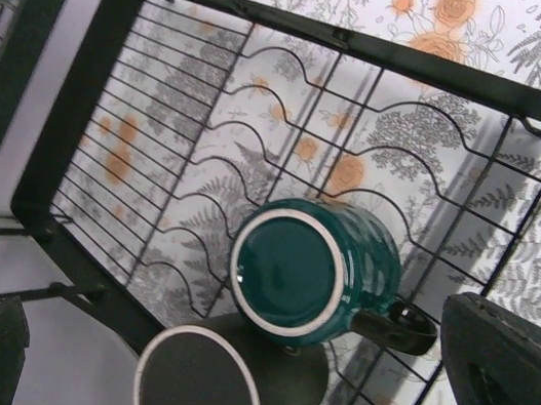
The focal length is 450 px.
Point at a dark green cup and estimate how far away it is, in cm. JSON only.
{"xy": [319, 270], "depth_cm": 23.7}
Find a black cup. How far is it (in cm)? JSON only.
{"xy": [217, 372], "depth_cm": 23.4}
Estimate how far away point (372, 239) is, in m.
0.260
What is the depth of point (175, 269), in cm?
41.8
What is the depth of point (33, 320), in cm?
47.1
